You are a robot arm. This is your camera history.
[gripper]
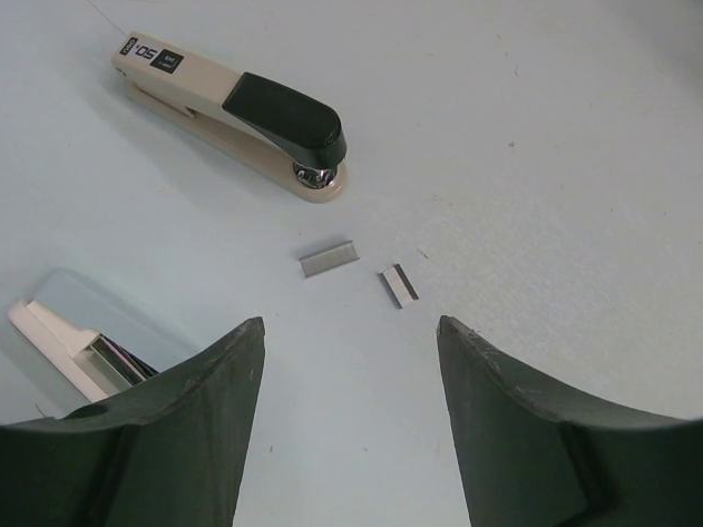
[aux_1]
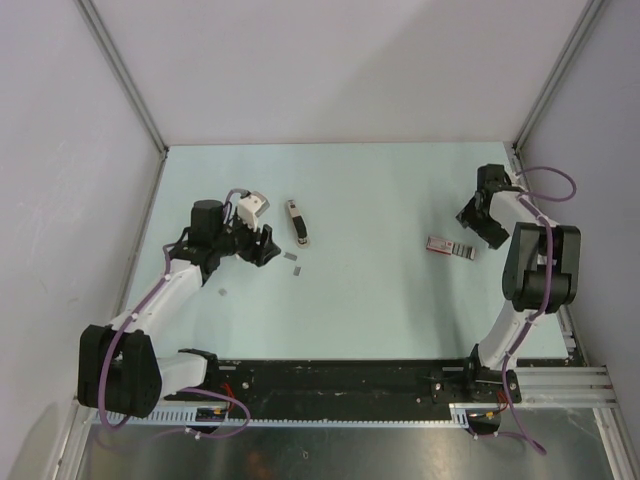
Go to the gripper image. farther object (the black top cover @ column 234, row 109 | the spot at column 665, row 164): The spot at column 665, row 164
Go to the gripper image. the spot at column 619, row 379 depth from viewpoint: 0.291 m
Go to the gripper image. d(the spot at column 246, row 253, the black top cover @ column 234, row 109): 0.086 m
